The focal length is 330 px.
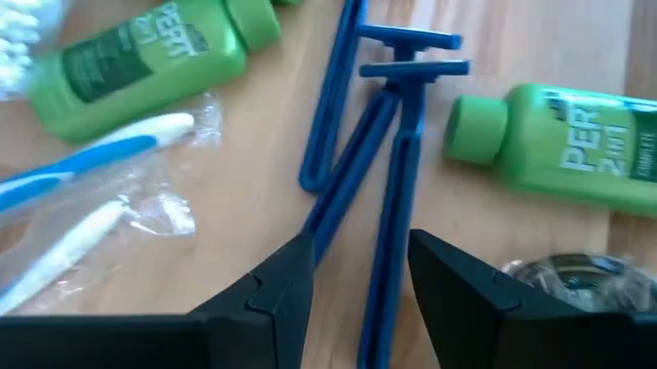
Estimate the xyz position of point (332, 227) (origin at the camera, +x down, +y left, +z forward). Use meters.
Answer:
(0.015, 0.001, 0.120)

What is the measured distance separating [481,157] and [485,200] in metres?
0.019

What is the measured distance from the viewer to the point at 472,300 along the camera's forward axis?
67 mm

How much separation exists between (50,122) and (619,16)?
226 millimetres

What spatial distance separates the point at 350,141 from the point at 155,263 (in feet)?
0.286

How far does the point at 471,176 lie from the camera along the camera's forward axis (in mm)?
122

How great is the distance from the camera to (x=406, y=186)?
4.69 inches

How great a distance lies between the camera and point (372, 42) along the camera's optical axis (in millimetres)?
139

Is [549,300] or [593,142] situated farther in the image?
[593,142]

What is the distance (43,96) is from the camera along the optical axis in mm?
122

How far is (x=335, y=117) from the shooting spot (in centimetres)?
12.8

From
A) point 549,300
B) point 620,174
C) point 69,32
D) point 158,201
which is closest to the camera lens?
point 549,300

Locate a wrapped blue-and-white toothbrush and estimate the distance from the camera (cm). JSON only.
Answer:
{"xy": [98, 154], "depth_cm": 13.0}

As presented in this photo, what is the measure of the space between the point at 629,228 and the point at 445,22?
103 mm

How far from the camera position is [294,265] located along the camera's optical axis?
77mm

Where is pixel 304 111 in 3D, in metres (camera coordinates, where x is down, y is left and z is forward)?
(-0.030, 0.012, 0.135)

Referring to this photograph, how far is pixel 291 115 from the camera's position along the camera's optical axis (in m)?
0.135

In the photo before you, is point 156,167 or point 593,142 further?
point 156,167
